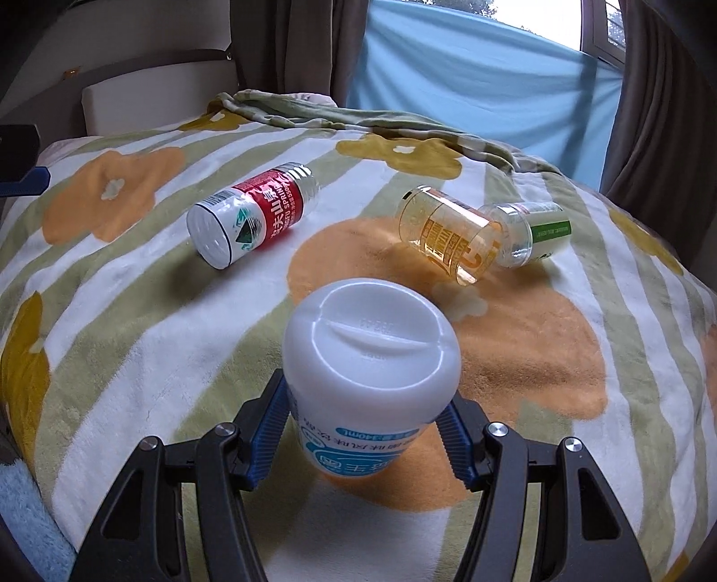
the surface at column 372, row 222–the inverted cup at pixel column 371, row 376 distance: 23.0 cm
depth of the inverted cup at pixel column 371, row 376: 7.3 cm
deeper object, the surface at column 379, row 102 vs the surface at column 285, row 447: the surface at column 379, row 102
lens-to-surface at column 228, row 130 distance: 51.9 cm
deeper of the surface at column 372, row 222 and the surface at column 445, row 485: the surface at column 372, row 222
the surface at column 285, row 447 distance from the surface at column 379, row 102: 119.5 cm
